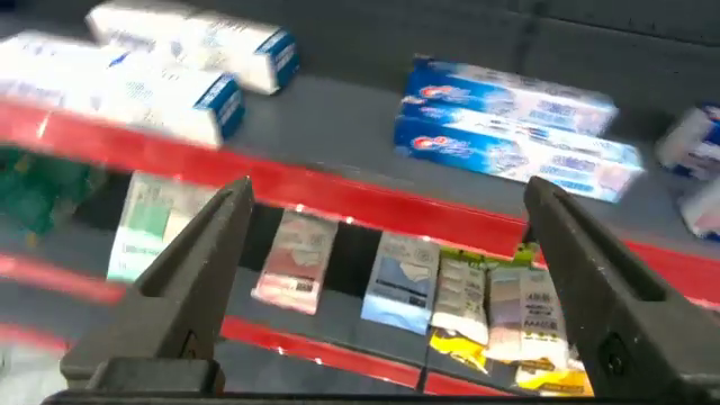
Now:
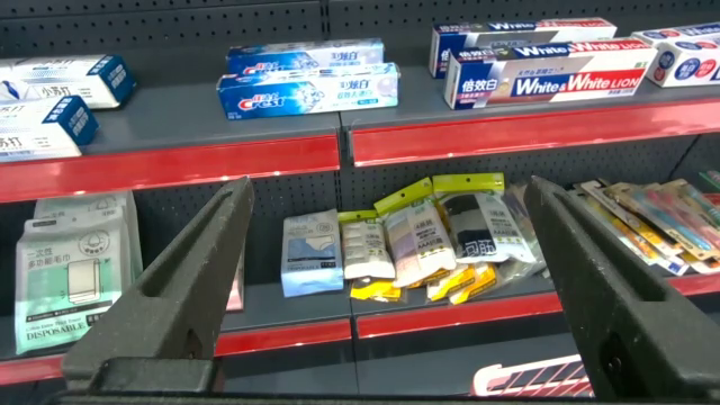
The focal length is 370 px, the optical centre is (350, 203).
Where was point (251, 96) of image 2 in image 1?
[434, 135]
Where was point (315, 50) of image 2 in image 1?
[522, 90]
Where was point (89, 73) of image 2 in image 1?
[258, 50]
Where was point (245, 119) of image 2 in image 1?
[414, 158]
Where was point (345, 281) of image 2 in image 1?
[429, 327]
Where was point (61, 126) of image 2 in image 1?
[212, 114]
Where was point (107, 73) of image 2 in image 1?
[276, 53]
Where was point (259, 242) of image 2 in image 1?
[349, 244]
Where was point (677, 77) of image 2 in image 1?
out of view
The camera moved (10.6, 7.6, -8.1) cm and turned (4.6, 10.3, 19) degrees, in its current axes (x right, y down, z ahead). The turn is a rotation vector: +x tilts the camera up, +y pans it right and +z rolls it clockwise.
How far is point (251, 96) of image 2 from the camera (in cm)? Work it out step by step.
Match in image 1: (434, 135)
Lens distortion: small
Without the rotation = (434, 135) rotated by (-4.6, -10.3, -19) degrees = (346, 154)
Disparity in x = 346 − 251 = 95 px
Pixels from centre = 346 − 350 = -4 px
Depth = (focal length × move right − pixels from centre × move ahead) ÷ disparity = (370 × 10.6 − (-4) × (-8.1)) ÷ 95 = (3922 − 32.4) ÷ 95 = 3889.6 ÷ 95 = 40.9 cm
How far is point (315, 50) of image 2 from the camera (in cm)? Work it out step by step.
Match in image 1: (522, 90)
Lens distortion: small
Without the rotation = (522, 90) rotated by (-4.6, -10.3, -19) degrees = (408, 91)
Disparity in x = 408 − 315 = 93 px
Pixels from centre = 408 − 350 = 58 px
Depth = (focal length × move right − pixels from centre × move ahead) ÷ disparity = (370 × 10.6 − 58 × (-8.1)) ÷ 93 = (3922 − (-469.8)) ÷ 93 = 4391.8 ÷ 93 = 47.2 cm
